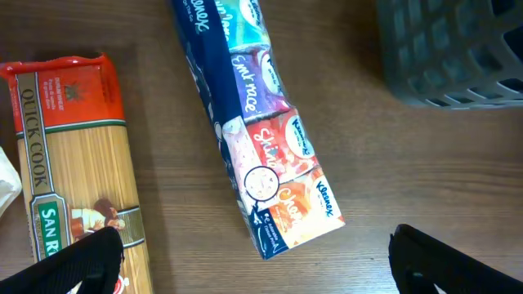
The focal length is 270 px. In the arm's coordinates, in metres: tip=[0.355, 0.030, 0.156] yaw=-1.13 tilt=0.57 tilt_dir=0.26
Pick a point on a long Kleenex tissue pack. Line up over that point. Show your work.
Long Kleenex tissue pack: pixel (289, 208)
Going straight down, the gripper lands at: (243, 205)
Offset right in the picture ≈ 0.035 m
Offset up in the picture ≈ -0.002 m
Picture right, in the arm's axes = (cos(yaw), sin(yaw)) = (cos(-1.13), sin(-1.13)) = (0.427, -0.904)
Picture up, in the arm's axes = (-sin(yaw), cos(yaw)) = (0.904, 0.427)
Move = offset right × picture right + offset up × picture up = 0.035 × (0.427, -0.904) + (-0.002) × (0.904, 0.427) = (0.013, -0.032) m
New position = tip + move = (0.355, 0.030) + (0.013, -0.032) = (0.368, -0.002) m
Length of the move = √(0.013² + (-0.032)²) = 0.035 m
Lined up before the move (within 0.02 m)? 0.035 ≥ 0.02, so no
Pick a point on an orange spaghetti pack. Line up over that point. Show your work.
Orange spaghetti pack: pixel (80, 194)
Going straight down, the gripper lands at: (243, 205)
Offset right in the picture ≈ -0.131 m
Offset up in the picture ≈ 0.006 m
Picture right, in the arm's axes = (cos(yaw), sin(yaw)) = (cos(-1.13), sin(-1.13)) = (0.427, -0.904)
Picture up, in the arm's axes = (-sin(yaw), cos(yaw)) = (0.904, 0.427)
Move = offset right × picture right + offset up × picture up = -0.131 × (0.427, -0.904) + 0.006 × (0.904, 0.427) = (-0.051, 0.121) m
New position = tip + move = (0.355, 0.030) + (-0.051, 0.121) = (0.304, 0.151) m
Length of the move = √((-0.051)² + 0.121²) = 0.131 m
Lined up before the move (within 0.02 m)? 0.131 ≥ 0.02, so no
